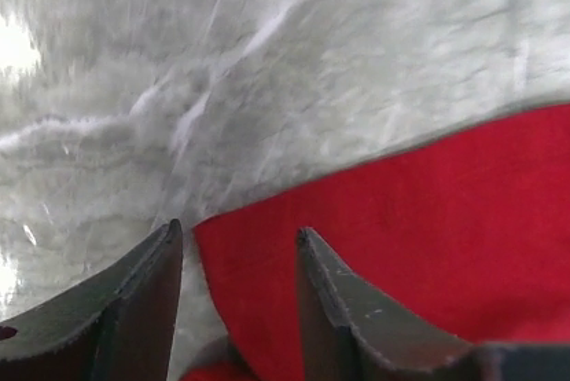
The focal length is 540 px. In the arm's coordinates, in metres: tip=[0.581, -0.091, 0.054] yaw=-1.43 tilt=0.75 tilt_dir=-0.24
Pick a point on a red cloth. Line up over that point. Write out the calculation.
Red cloth: at (500, 229)
Spot straight below the gripper: (206, 205)
Offset right in the picture ~ 0.120 m
Offset up in the picture ~ -0.016 m
Picture right, in the arm's axes = (cos(yaw), sin(yaw)) = (cos(-1.43), sin(-1.43)) = (0.140, -0.990)
Picture up, in the arm's axes = (-sin(yaw), cos(yaw)) = (0.990, 0.140)
Move = offset right * picture right + offset up * picture up = 0.120 * (0.140, -0.990) + (-0.016) * (0.990, 0.140) = (0.001, -0.121) m
Target = tip + move = (0.581, -0.091) + (0.001, -0.121) = (0.582, -0.212) m
Distance to move = sqrt(0.001**2 + (-0.121)**2) = 0.121 m
Lined up to begin with (within 0.02 m)? 0.121 >= 0.02, so no
